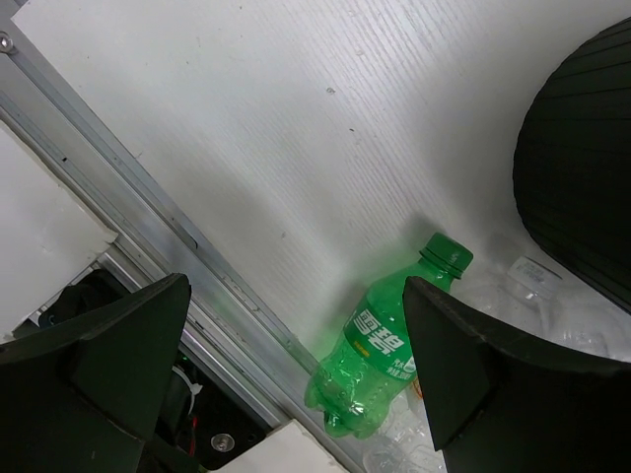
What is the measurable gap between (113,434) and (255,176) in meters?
0.201

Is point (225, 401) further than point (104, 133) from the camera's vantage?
Yes

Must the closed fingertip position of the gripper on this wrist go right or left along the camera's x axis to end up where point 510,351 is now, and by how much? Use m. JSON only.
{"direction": "right", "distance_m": 0.046}

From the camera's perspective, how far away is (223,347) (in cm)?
32.7

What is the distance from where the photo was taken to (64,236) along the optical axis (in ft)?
0.899

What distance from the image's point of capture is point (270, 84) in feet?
0.829

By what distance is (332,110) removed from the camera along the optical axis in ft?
0.848

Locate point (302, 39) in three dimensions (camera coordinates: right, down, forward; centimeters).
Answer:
(-0.4, -12.8, 24.5)

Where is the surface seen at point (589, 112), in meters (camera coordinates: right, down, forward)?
(0.150, -0.068, 0.205)

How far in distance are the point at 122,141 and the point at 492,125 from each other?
0.253m

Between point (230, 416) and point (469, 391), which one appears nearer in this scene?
point (469, 391)

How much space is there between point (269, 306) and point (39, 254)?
0.171 meters

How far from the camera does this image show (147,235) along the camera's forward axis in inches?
11.79

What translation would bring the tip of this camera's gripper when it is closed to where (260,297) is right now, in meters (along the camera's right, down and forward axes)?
(-0.031, 0.027, 0.151)

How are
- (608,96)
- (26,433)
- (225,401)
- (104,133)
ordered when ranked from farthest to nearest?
(225,401) > (104,133) > (608,96) > (26,433)

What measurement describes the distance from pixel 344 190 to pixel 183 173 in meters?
0.113

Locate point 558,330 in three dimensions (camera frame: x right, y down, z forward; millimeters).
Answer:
(206, 74, 315)

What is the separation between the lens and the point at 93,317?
3.79 inches

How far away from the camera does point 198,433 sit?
0.331 m

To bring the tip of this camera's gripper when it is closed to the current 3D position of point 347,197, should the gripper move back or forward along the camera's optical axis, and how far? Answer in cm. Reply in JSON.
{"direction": "forward", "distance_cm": 12.7}

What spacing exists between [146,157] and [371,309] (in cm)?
18.5

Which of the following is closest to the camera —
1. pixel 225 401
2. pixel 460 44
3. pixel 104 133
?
pixel 460 44

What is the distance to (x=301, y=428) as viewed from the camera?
0.335m

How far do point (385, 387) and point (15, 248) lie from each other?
0.915 feet

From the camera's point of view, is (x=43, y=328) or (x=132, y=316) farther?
(x=43, y=328)

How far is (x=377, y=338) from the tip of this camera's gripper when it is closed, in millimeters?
122

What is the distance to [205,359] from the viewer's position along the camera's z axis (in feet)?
1.053
